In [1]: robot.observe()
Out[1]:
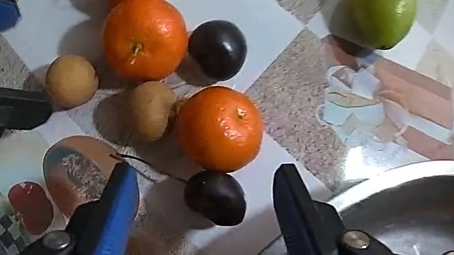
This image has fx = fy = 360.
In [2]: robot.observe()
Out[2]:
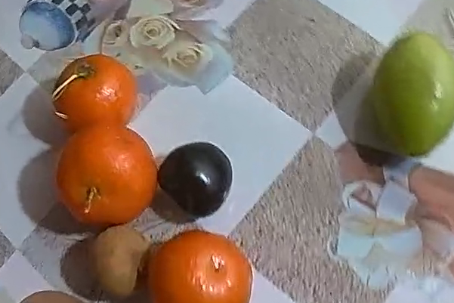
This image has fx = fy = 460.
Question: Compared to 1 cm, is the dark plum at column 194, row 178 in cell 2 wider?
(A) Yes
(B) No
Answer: A

